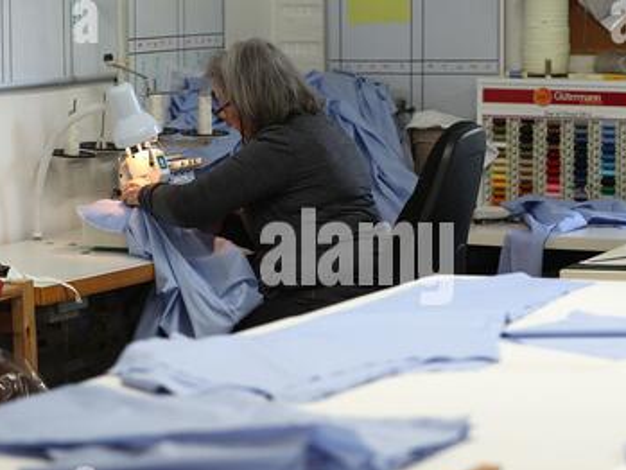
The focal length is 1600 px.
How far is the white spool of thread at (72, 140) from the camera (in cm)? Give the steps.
Opposite edges: (71, 125), (71, 156)
True span ~ 8.7 cm
Span in the image = 156 - 125 = 31 px
Distance from the camera = focal length * true span / span in the image = 1600 * 8.7 / 31 = 449.0 cm
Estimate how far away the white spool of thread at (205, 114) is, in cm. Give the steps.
Opposite edges: (205, 94), (204, 135)
True span ~ 12.0 cm
Span in the image = sqrt((205 - 204)**2 + (135 - 94)**2) = 41 px
Distance from the camera = focal length * true span / span in the image = 1600 * 12.0 / 41 = 468.3 cm
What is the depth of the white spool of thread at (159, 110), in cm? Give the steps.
Opposite edges: (162, 93), (161, 127)
True span ~ 10.2 cm
Span in the image = sqrt((162 - 161)**2 + (127 - 93)**2) = 34 px
Distance from the camera = focal length * true span / span in the image = 1600 * 10.2 / 34 = 480.0 cm
